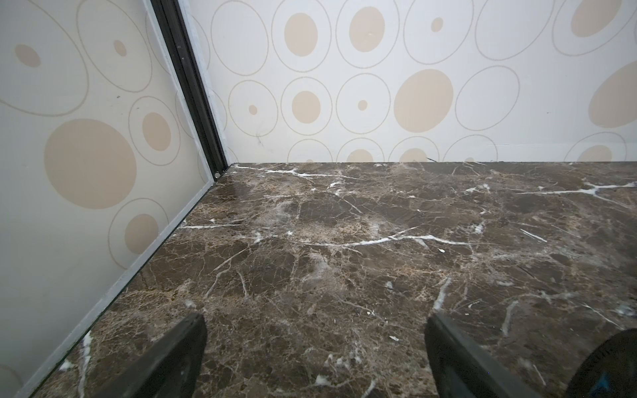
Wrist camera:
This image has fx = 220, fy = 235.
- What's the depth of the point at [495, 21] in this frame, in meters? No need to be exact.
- roughly 0.35 m
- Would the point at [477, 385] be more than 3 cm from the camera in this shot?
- yes
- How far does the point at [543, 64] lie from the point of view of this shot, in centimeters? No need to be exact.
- roughly 37 cm
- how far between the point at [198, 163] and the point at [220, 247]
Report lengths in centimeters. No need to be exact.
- roughly 26 cm
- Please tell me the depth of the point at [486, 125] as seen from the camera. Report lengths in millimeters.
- roughly 429 mm
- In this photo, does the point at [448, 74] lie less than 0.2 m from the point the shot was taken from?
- no
